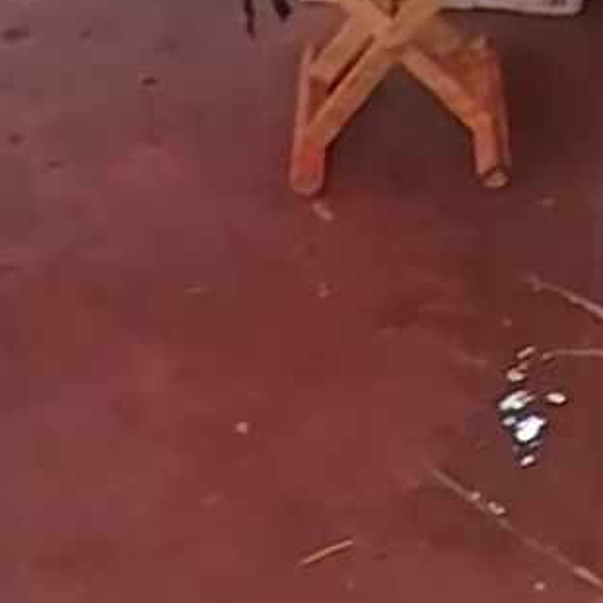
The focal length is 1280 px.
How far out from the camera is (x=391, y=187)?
5.101 ft

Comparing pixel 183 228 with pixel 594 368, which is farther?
pixel 183 228

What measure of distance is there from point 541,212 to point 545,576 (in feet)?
1.75

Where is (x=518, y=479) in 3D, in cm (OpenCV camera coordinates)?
(21.9, 18.0, 127.4)

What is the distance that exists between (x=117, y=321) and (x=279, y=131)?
0.36m

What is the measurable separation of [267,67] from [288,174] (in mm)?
200

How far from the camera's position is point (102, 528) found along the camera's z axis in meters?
1.25

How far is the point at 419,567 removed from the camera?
1130mm

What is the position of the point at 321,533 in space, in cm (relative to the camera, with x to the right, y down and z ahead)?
(1.9, 21.8, 118.6)

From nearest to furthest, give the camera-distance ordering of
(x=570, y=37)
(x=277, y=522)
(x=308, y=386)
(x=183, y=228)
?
(x=277, y=522) < (x=308, y=386) < (x=183, y=228) < (x=570, y=37)

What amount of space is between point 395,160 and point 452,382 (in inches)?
13.36

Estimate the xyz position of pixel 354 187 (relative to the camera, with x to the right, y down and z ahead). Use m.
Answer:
(0.066, -0.139, 1.576)

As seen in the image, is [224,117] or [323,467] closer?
[323,467]

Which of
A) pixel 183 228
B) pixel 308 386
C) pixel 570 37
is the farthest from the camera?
pixel 570 37

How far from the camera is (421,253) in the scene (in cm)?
145.3

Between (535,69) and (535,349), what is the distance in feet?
2.13

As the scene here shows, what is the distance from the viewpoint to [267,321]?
142.2cm

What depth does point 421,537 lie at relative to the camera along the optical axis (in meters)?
1.15

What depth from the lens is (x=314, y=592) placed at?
1131 mm

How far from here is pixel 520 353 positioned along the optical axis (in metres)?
1.36

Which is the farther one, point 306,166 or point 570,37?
point 570,37

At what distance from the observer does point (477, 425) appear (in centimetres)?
130.5

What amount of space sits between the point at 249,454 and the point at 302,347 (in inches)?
6.01
